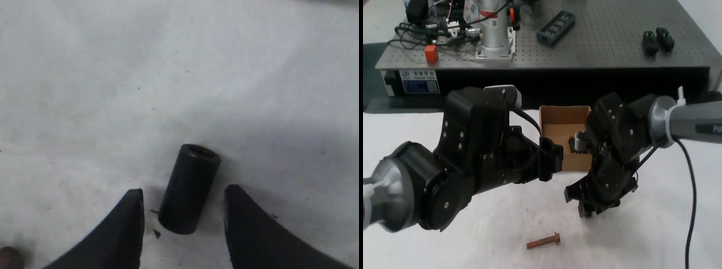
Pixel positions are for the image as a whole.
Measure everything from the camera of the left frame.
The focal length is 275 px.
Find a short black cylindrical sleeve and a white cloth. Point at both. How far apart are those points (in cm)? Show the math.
Short black cylindrical sleeve: at (189, 188), depth ≈ 11.5 cm
White cloth: at (168, 67), depth ≈ 12.5 cm
Offset in the image plane ≈ 5.3 cm
Depth offset = 12.5 - 11.5 = 1.0 cm
Distance = sqrt(offset in the image plane^2 + depth offset^2) = sqrt(5.3^2 + 1.0^2) = 5.4 cm
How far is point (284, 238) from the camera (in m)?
0.08
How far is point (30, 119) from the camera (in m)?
0.14
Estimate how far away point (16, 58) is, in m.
0.14
